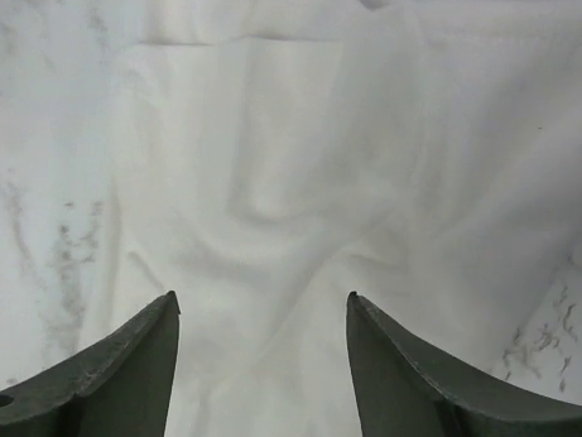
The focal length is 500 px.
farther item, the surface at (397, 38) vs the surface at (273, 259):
The surface at (273, 259)
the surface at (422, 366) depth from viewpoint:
3.6 in
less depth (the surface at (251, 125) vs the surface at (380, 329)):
The surface at (380, 329)
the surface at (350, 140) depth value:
8.2 in
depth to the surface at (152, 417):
4.4 in
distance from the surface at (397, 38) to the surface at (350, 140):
1.7 in
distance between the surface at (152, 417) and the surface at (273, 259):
5.0 in
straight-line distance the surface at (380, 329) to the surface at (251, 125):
5.7 in
